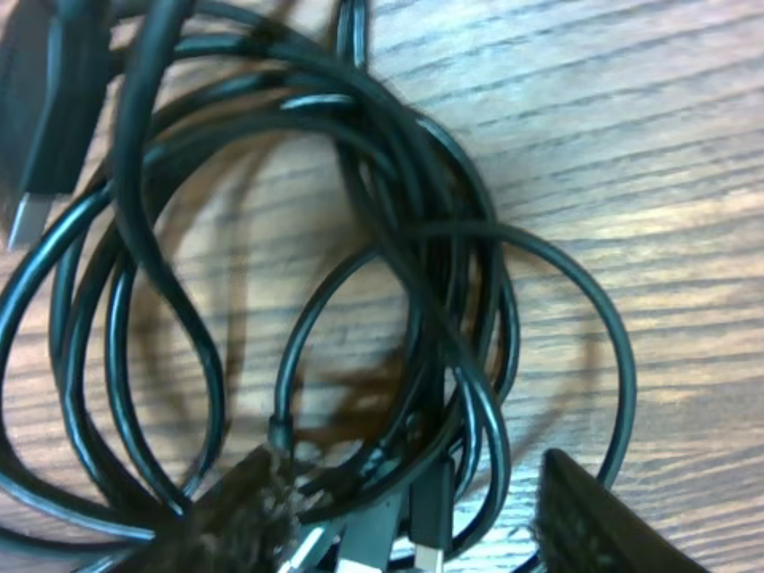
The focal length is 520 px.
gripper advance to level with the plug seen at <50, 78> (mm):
6
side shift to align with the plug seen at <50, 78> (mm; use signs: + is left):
53
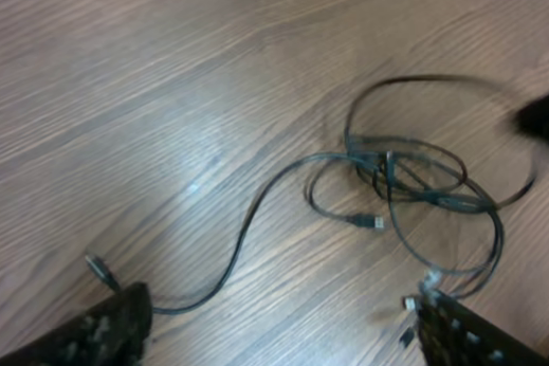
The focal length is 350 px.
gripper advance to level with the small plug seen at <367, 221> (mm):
289
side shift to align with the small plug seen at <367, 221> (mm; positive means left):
-96
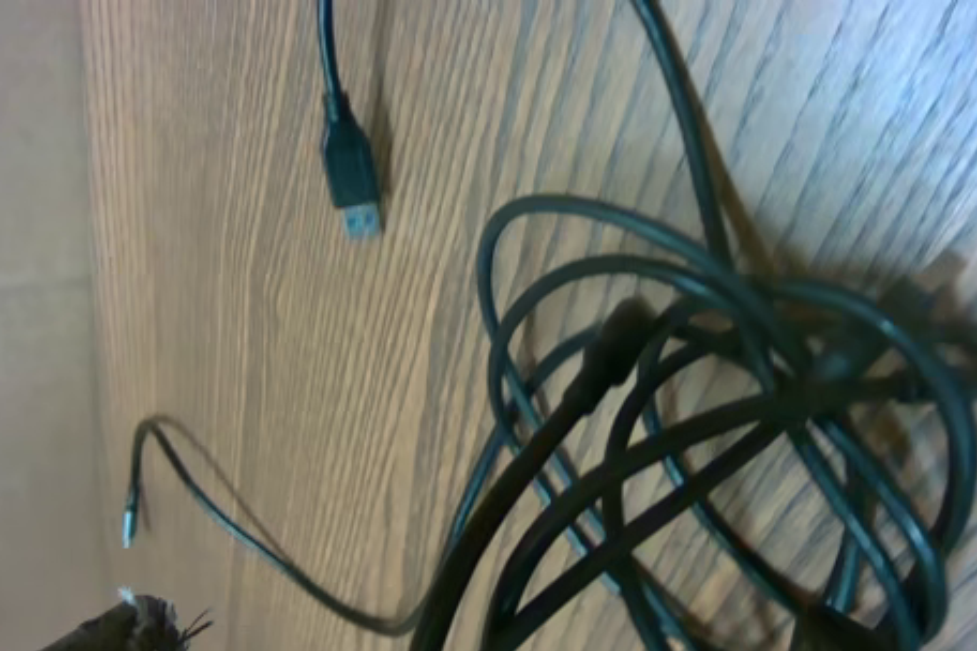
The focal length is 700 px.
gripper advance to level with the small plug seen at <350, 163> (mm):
164
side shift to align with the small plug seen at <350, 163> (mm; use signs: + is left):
48
